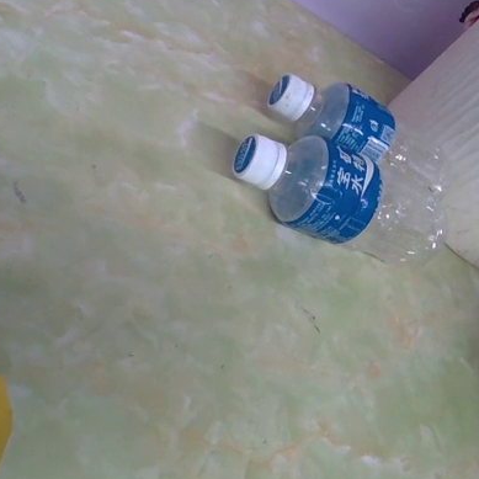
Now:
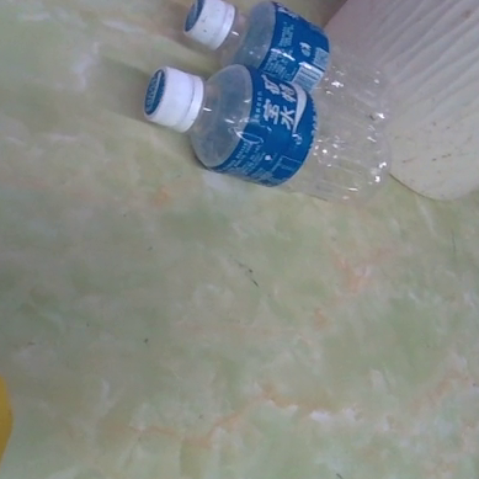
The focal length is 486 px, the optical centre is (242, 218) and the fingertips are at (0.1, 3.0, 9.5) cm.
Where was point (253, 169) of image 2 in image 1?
[322, 226]
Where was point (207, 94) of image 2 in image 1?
[289, 159]
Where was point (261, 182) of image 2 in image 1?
[328, 239]
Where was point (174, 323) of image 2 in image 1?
[246, 354]
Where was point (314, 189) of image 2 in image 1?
[375, 249]
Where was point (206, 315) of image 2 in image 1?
[273, 352]
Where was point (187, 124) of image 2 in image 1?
[270, 184]
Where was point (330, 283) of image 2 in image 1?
[385, 338]
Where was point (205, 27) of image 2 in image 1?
[287, 102]
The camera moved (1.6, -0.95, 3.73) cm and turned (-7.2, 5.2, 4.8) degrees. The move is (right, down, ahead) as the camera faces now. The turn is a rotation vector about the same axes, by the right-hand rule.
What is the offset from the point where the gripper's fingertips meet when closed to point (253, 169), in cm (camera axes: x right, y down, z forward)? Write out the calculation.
Match in image 1: (322, 226)
Lens distortion: small, but the point shifts too little to triangulate reliably
Depth ~ 27.3 cm
Right of the camera = (x - centre x) * depth / focal length = (253 - 242) * 27.3 / 486 = 0.6 cm
Down from the camera = (y - centre y) * depth / focal length = (169 - 218) * 27.3 / 486 = -2.8 cm
Offset = (right, down, depth) - fingertips = (0.6, -2.8, 27.3) - (0.1, 3.0, 9.5) = (0.5, -5.8, 17.8) cm
Between the fingers? no
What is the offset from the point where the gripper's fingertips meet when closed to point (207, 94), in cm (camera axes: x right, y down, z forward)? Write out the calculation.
Match in image 1: (289, 159)
Lens distortion: small
With the camera's turn undone = (289, 159) rotated by (7.2, -5.2, -4.8) degrees = (238, 94)
Shift in x = 238 - 207 = 31 px
Pixels from centre = 238 - 242 = -4 px
Depth = (focal length * move right - pixels from centre * move ahead) / shift = (486 * 1.6 - (-4) * 3.73) / 31 = (777.6 - (-14.92)) / 31 = 792.52 / 31 = 25.6 cm
Right of the camera = (x - centre x) * depth / focal length = (207 - 242) * 25.6 / 486 = -1.8 cm
Down from the camera = (y - centre y) * depth / focal length = (94 - 218) * 25.6 / 486 = -6.5 cm
Offset = (right, down, depth) - fingertips = (-1.8, -6.5, 25.6) - (0.1, 3.0, 9.5) = (-1.9, -9.5, 16.1) cm
Between the fingers? no
